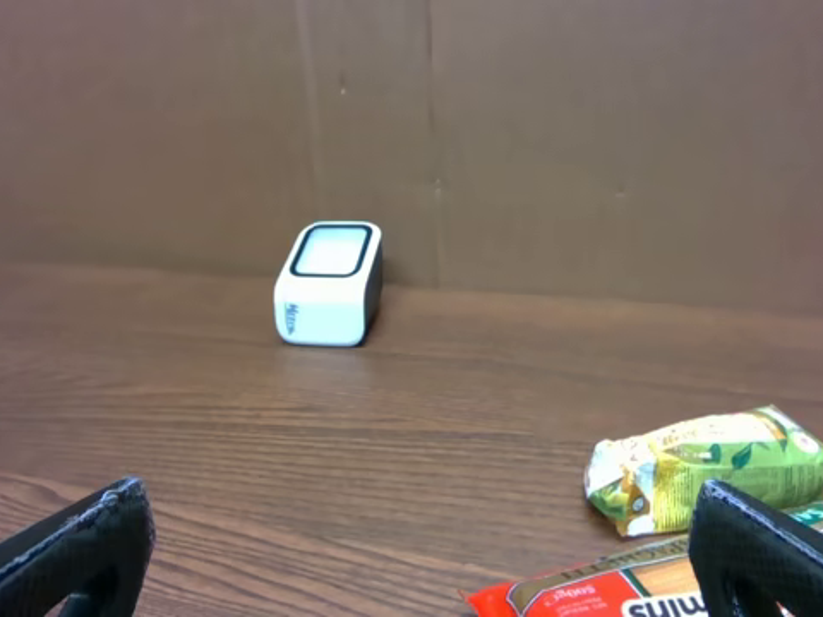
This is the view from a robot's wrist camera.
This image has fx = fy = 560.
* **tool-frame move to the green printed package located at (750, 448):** Right by 18.6 cm, down by 13.1 cm and forward by 18.0 cm
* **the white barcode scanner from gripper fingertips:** 44.8 cm
